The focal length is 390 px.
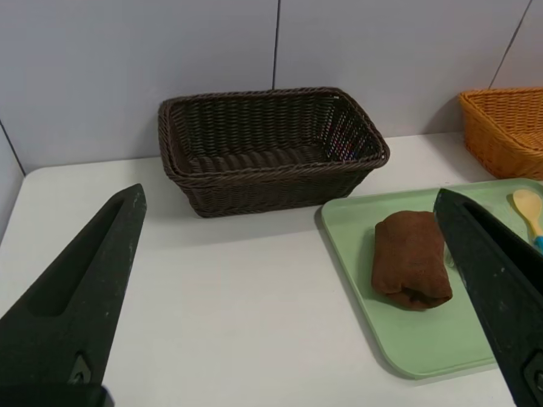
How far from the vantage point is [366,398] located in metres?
0.378

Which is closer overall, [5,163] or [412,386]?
[412,386]

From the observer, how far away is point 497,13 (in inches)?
24.35

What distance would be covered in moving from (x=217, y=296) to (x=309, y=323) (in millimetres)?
110

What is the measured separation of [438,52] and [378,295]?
0.419m

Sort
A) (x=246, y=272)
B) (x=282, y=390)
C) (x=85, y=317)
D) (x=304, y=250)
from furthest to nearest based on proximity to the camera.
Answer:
(x=304, y=250)
(x=246, y=272)
(x=282, y=390)
(x=85, y=317)

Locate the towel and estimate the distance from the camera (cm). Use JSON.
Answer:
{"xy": [409, 259], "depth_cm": 43.5}

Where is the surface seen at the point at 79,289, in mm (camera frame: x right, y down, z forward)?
(-39, 17, 77)

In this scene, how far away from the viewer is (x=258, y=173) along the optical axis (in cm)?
46.9

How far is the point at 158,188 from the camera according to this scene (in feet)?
1.938

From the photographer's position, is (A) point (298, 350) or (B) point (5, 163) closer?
(A) point (298, 350)

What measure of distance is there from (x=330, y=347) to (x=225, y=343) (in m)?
0.112

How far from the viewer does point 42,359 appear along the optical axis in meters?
0.063

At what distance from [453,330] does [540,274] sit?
15.76 inches

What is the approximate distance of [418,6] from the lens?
58.4 cm

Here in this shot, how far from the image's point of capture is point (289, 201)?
1.827ft

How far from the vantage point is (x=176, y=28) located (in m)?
0.525

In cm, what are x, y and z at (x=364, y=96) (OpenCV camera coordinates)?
(15.7, -18.1, 66.8)
